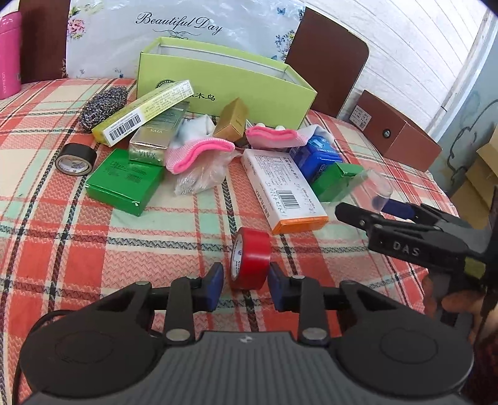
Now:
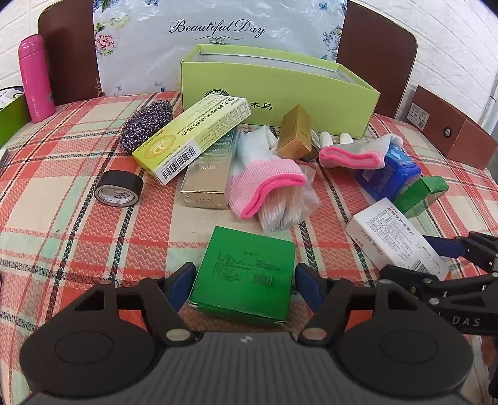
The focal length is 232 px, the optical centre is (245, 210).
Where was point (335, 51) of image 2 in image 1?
[285, 53]
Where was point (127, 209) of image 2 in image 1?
[81, 177]
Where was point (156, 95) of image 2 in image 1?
[114, 81]
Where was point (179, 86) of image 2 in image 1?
[136, 74]
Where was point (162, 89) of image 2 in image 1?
[120, 76]
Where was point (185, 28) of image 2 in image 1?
[150, 20]
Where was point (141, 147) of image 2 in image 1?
[97, 125]
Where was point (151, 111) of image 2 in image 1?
[109, 95]
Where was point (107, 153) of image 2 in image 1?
[67, 130]
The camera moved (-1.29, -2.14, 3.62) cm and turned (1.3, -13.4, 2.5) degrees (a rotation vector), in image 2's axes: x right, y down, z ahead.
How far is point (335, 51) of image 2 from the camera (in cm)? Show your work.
Same point in image 1: (285, 53)
Lens distortion: too large to triangulate
Depth by eye ~ 36.0 cm
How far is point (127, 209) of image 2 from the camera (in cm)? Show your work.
Same point in image 1: (81, 177)
Lens distortion: too large to triangulate
Depth by eye ~ 19.2 cm
